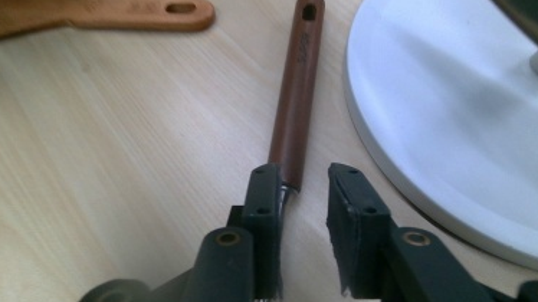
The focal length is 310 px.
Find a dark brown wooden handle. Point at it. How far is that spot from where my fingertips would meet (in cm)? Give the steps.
Where the fingertips would meet: pixel (301, 187), depth: about 11.2 cm
Dark brown wooden handle: pixel (291, 125), depth: about 15.0 cm
Forward = object depth - fingertip depth = 15.0 - 11.2 = 3.8 cm
Right of the fingertips: about -0.2 cm
Down from the fingertips: about -2.7 cm
Distance = sqrt(forward^2 + right^2 + down^2) = sqrt(3.8^2 + (-0.2)^2 + (-2.7)^2) = 4.7 cm
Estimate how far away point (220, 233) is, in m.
0.072
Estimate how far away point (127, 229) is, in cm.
14.9
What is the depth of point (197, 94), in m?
0.178
